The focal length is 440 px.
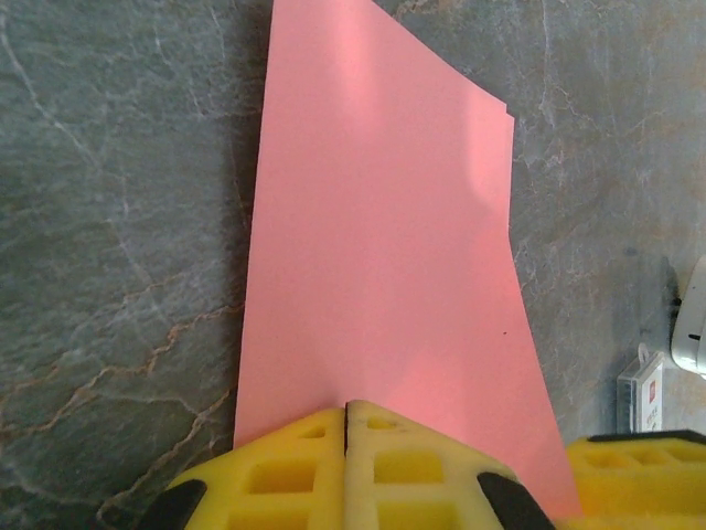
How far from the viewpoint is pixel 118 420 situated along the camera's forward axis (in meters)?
0.066

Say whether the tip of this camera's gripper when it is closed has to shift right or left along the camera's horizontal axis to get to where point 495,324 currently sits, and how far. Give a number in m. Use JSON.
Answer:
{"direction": "right", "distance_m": 0.047}

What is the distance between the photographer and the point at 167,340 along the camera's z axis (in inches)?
2.78

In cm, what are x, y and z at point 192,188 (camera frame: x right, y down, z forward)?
(-2.6, -1.3, 7.2)

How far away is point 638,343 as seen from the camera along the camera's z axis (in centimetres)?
26.5

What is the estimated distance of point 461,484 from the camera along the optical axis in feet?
0.197

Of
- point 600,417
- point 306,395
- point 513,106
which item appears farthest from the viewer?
point 600,417

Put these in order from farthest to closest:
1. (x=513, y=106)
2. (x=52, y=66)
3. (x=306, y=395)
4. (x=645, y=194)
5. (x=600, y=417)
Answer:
(x=645, y=194)
(x=600, y=417)
(x=513, y=106)
(x=306, y=395)
(x=52, y=66)

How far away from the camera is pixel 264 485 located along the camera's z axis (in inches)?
2.75

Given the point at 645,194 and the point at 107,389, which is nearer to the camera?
the point at 107,389

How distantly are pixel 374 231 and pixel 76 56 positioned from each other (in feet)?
0.209

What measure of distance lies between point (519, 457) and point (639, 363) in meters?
0.149

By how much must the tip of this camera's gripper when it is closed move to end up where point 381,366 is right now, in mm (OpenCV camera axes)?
(7, -11, 10)

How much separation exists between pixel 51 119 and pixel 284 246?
0.041 metres

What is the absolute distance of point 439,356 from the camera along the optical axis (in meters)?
0.120

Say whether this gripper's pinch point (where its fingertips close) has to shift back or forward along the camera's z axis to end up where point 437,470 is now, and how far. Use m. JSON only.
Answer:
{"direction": "back", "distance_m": 0.024}

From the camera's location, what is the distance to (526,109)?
0.502 ft

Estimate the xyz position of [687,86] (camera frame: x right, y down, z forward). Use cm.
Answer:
(26.3, -13.9, 33.3)

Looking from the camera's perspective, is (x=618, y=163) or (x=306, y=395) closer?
(x=306, y=395)

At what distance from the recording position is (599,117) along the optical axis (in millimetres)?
203

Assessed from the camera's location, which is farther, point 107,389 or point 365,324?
point 365,324

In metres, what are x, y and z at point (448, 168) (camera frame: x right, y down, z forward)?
(0.028, -0.027, 0.120)

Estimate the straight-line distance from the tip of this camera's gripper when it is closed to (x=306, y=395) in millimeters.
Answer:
14

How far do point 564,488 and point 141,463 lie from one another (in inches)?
4.43

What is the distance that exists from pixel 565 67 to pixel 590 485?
0.153 meters

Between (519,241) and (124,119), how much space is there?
0.129 metres

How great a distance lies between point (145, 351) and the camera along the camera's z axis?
0.224 ft
